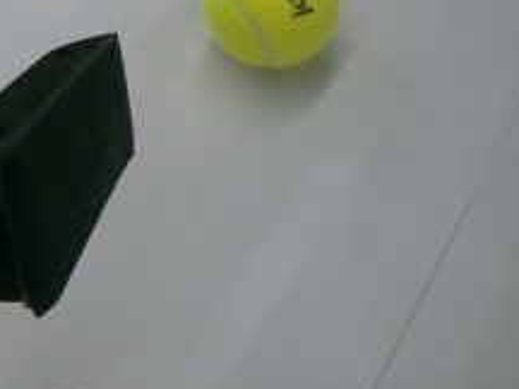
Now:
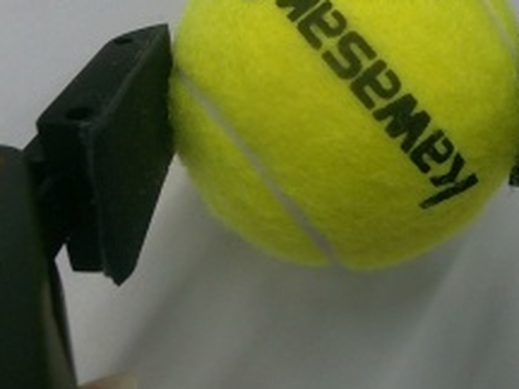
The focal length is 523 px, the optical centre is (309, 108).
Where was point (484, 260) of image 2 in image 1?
[345, 85]
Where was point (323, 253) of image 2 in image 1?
[263, 51]
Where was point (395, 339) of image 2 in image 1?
[302, 112]
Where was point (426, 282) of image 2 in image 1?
[318, 92]
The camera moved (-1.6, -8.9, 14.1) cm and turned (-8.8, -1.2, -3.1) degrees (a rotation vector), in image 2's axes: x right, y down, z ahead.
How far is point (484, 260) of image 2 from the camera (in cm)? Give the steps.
In image 1: (345, 85)
Lens distortion: small
Without the rotation = (345, 85) rotated by (8.8, 1.2, 3.1) degrees = (360, 6)
Disparity in y = 6 − 260 = -254 px
Pixels from centre = 6 − 108 = -102 px
Depth = (focal length × move down − pixels from centre × move ahead) / disparity = (523 × (-8.9) − (-102) × 14.1) / (-254) = (-4654.7 − (-1438.2)) / (-254) = -3216.5 / (-254) = 12.7 cm
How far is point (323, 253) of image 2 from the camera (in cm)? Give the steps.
In image 1: (263, 51)
Lens distortion: small
Without the rotation = (263, 51) rotated by (8.8, 1.2, 3.1) degrees = (278, -34)
Disparity in y = -34 − 253 = -287 px
Pixels from centre = -34 − 108 = -142 px
Depth = (focal length × move down − pixels from centre × move ahead) / disparity = (523 × (-8.9) − (-142) × 14.1) / (-287) = (-4654.7 − (-2002.2)) / (-287) = -2652.5 / (-287) = 9.2 cm
